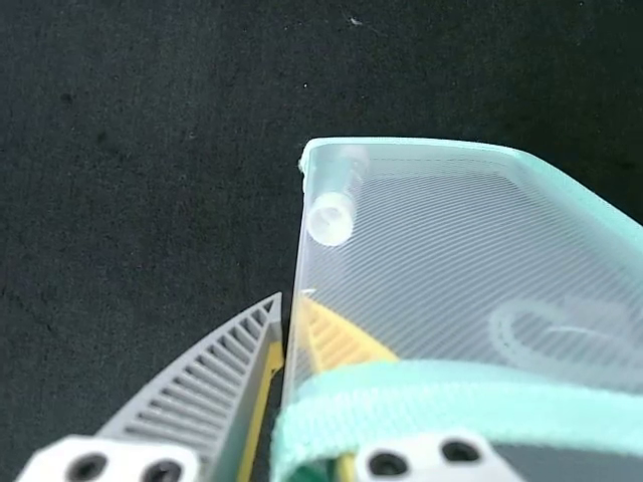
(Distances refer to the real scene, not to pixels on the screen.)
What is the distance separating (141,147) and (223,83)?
5.3 centimetres

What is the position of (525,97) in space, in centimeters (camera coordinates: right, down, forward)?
(10.9, -7.0, 23.3)

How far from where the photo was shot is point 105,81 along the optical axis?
0.231 m

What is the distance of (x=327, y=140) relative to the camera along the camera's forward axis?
231mm

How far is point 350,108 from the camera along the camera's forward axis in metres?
0.234

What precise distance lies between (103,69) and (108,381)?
6.36 inches

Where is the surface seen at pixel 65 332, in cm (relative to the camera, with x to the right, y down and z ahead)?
(-12.9, 5.1, 24.2)

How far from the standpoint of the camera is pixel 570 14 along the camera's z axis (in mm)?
231

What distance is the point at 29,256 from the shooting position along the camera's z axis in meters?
0.238

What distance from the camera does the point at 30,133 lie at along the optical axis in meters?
0.233

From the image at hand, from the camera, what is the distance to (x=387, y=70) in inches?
9.14

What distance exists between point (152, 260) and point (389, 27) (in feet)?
0.557

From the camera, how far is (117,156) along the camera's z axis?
0.234 meters

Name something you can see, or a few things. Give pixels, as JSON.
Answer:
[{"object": "small white cylinder", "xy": [330, 216]}, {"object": "clear pouch", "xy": [452, 261]}]

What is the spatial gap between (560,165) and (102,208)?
0.776 ft
